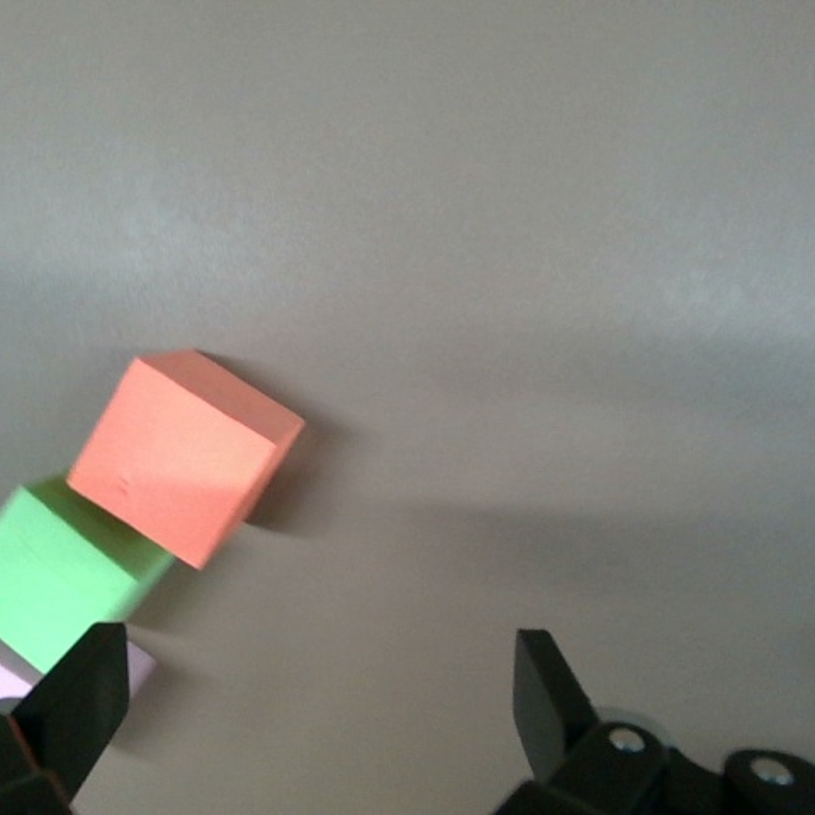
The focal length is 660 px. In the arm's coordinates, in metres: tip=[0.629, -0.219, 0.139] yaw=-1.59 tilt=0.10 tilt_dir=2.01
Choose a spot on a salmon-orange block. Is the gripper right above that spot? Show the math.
Salmon-orange block: pixel (185, 445)
Spot straight below the gripper: (368, 507)
Error right in the picture ≈ -0.063 m
Error up in the picture ≈ 0.041 m
Picture right, in the arm's axes = (cos(yaw), sin(yaw)) = (cos(-1.59), sin(-1.59)) = (-0.019, -1.000)
Picture up, in the arm's axes = (-sin(yaw), cos(yaw)) = (1.000, -0.019)
Move = error right × picture right + error up × picture up = -0.063 × (-0.019, -1.000) + 0.041 × (1.000, -0.019) = (0.042, 0.062) m
New position = tip + move = (0.629, -0.219) + (0.042, 0.062) = (0.671, -0.157) m
Distance to move = √(0.042² + 0.062²) = 0.075 m
Lined up (within 0.02 m)? 0.075 ≥ 0.02, so no
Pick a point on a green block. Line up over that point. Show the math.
Green block: pixel (55, 567)
Spot straight below the gripper: (368, 507)
Error right in the picture ≈ -0.121 m
Error up in the picture ≈ -0.009 m
Picture right, in the arm's axes = (cos(yaw), sin(yaw)) = (cos(-1.59), sin(-1.59)) = (-0.019, -1.000)
Picture up, in the arm's axes = (-sin(yaw), cos(yaw)) = (1.000, -0.019)
Move = error right × picture right + error up × picture up = -0.121 × (-0.019, -1.000) + (-0.009) × (1.000, -0.019) = (-0.007, 0.121) m
New position = tip + move = (0.629, -0.219) + (-0.007, 0.121) = (0.622, -0.098) m
Distance to move = √((-0.007)² + 0.121²) = 0.121 m
Lined up already (within 0.02 m)? 0.121 ≥ 0.02, so no
